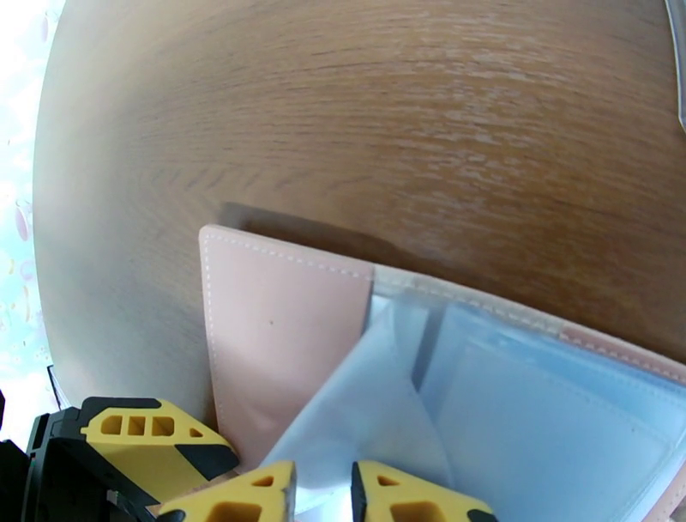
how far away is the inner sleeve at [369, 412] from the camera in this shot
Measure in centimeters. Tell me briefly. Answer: In this image, the depth of the inner sleeve at [369, 412] is roughly 9.0 cm.
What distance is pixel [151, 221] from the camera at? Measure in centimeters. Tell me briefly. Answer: Measured from the camera, pixel [151, 221] is 14.0 cm away.
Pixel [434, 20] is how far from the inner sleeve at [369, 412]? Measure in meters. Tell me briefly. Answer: distance from the inner sleeve at [369, 412] to pixel [434, 20] is roughly 0.100 m
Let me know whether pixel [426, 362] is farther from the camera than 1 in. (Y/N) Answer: Y
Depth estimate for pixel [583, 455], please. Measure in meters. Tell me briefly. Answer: Pixel [583, 455] sits 0.064 m from the camera.
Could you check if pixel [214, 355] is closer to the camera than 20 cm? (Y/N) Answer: Y
